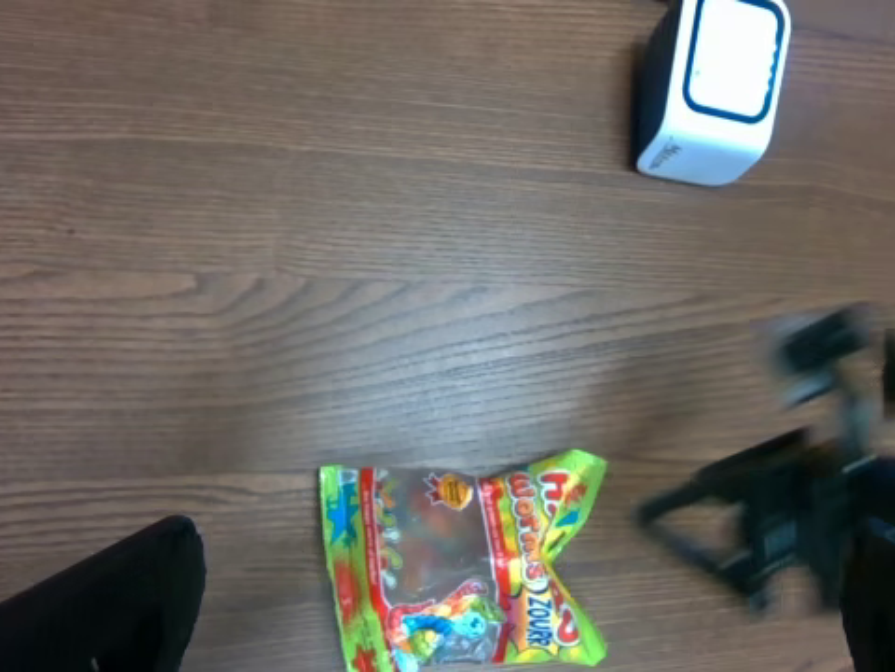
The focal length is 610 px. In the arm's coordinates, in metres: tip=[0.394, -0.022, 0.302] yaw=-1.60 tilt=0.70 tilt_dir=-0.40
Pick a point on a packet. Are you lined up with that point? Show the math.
Packet: at (446, 540)
Going straight down, the gripper lands at: (371, 475)
Gap right in the image ~ 0.043 m
Gap up in the image ~ -0.036 m
Image right, in the arm's axes = (cos(yaw), sin(yaw)) = (cos(-1.60), sin(-1.60)) = (-0.029, -1.000)
Image up, in the arm's axes = (-sin(yaw), cos(yaw)) = (1.000, -0.029)
Move = gap right * image right + gap up * image up = 0.043 * (-0.029, -1.000) + (-0.036) * (1.000, -0.029) = (-0.037, -0.042) m
Goal = tip + move = (0.394, -0.022) + (-0.037, -0.042) = (0.357, -0.064) m
Distance to move = sqrt((-0.037)**2 + (-0.042)**2) = 0.056 m
Lined up (within 0.02 m)? 0.056 >= 0.02, so no
